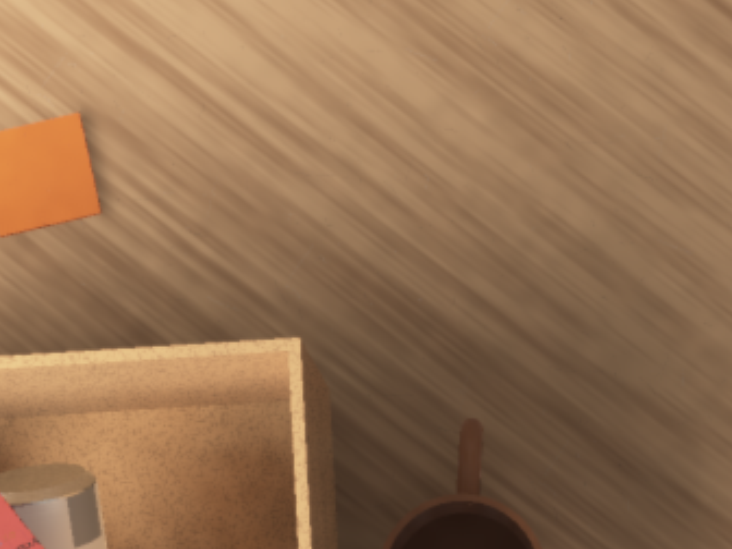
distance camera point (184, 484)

Roughly 1.074 meters

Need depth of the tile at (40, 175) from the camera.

Roughly 1.102 meters

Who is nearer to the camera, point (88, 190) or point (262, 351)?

Point (262, 351)

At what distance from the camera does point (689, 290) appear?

Roughly 1.080 meters

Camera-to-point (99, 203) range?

Roughly 1.100 meters

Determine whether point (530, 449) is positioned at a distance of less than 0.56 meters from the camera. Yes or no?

No

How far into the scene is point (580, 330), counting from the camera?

Roughly 1.080 meters

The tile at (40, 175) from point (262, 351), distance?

Roughly 0.233 meters

